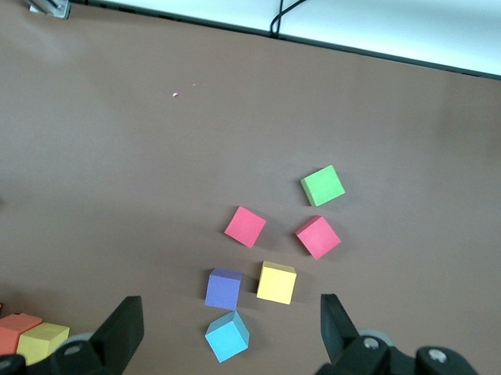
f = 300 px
Operator: Horizontal position check: is the laid purple block at <223, 288> right or left of the pink block at <317, 236> in the image?
Robot: left
Operator: Answer up or down. In the frame, which way is the pink block at <317, 236> from the light blue block at <227, 335>?
Robot: up
Operator: Assess: is the pink block at <317, 236> too wide for a finger spread of 2.7 centimetres? True or false?
Robot: true
Operator: With the pink block at <317, 236> as the goal, is the required motion of the light blue block at <227, 335> to the left or to the right in the image?
Robot: right
Operator: Camera directions only: what left/right, up/down and forward/back move takes the pink block at <317, 236> to the yellow block at <277, 280>? Measure in cm.
Robot: 7.5 centimetres left / 8.3 centimetres down / 0.3 centimetres back
